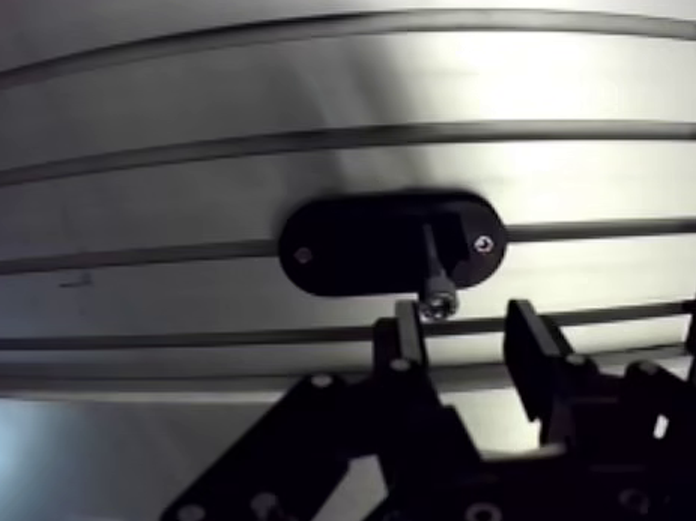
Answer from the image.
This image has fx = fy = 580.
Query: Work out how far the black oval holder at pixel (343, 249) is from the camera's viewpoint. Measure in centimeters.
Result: About 25.7 cm from the camera.
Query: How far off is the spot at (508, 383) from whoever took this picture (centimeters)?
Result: 29.0 cm, roughly.
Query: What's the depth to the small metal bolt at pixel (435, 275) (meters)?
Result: The camera is 0.230 m from the small metal bolt at pixel (435, 275).
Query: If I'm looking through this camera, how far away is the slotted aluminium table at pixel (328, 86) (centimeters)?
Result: 23.8 cm or so.
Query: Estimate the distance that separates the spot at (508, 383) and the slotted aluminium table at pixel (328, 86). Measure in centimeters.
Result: Approximately 17.5 cm.
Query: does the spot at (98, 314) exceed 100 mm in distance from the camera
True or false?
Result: True
